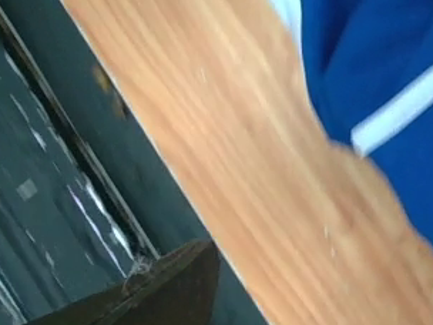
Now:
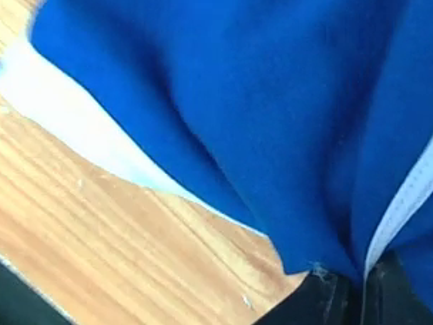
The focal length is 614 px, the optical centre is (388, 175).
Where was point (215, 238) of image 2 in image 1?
[316, 181]
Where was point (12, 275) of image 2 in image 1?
[171, 188]
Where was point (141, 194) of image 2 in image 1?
[274, 142]
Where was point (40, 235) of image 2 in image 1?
[201, 159]
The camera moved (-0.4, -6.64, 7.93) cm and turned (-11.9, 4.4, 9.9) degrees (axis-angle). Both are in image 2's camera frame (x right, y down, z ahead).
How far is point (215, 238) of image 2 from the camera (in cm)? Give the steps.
Same point in image 1: (316, 181)
Lens distortion: small
Corrected for the turn = (316, 181) rotated by (11.9, -4.4, -9.9) degrees = (257, 69)
Shift in y = 69 - 238 = -169 px
Pixels from centre = 69 - 175 = -106 px
Depth = (focal length * move down - pixels from centre * move ahead) / shift = (614 * (-6.64) - (-106) * 7.93) / (-169) = (-4076.96 - (-840.58)) / (-169) = -3236.38 / (-169) = 19.2 cm
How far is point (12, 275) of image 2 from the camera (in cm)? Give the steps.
Same point in image 1: (171, 188)
Lens distortion: too large to triangulate
Depth: about 20.0 cm
